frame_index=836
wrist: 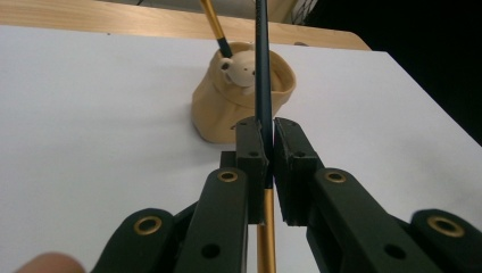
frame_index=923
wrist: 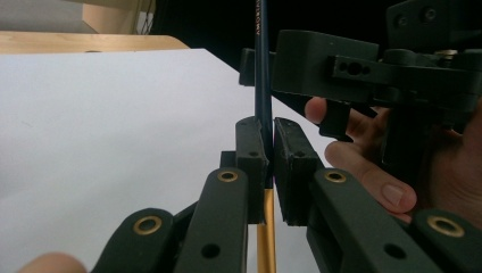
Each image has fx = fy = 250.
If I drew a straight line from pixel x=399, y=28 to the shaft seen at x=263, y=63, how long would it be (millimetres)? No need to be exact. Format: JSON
{"value_mm": 96}

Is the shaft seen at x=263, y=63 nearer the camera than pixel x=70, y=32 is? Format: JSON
{"value": true}

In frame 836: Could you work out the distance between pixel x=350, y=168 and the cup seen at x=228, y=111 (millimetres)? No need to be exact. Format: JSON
{"value_mm": 182}

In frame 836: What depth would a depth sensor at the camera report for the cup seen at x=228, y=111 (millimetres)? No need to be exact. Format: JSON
{"value_mm": 210}

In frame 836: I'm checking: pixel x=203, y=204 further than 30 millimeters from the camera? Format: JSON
{"value": true}

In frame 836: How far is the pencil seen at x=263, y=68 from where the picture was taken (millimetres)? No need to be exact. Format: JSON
{"value_mm": 124}

